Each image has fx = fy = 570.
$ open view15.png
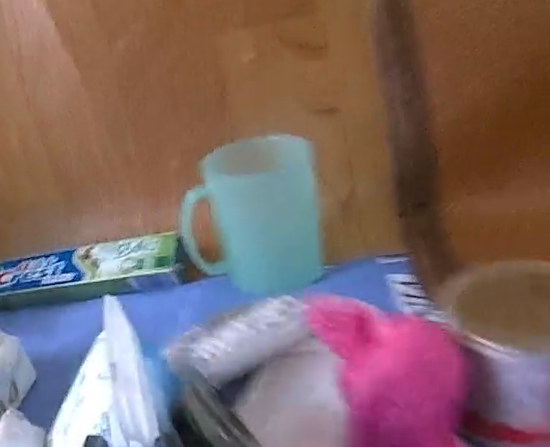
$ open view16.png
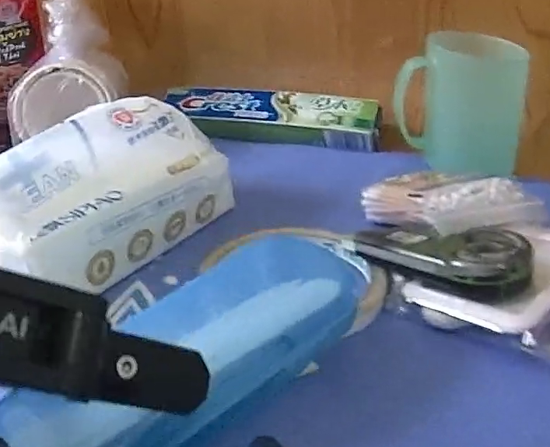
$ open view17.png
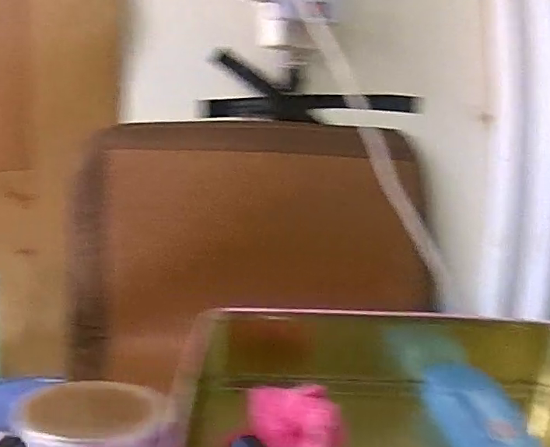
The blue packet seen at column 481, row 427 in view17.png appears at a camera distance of 34.6 centimeters.
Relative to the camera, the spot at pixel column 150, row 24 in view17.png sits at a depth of 53.7 centimeters.
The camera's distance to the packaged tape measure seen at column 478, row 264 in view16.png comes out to 24.1 centimeters.
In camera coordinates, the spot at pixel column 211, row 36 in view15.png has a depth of 46.9 centimeters.
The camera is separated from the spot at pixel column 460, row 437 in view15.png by 24.2 centimeters.
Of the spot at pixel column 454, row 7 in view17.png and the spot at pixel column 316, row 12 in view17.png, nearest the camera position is the spot at pixel column 316, row 12 in view17.png.
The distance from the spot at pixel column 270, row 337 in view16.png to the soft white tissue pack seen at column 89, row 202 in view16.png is 13.2 centimeters.
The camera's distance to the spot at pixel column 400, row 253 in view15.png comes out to 46.7 centimeters.
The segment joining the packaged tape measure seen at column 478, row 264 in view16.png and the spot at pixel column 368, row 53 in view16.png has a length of 31.7 centimeters.
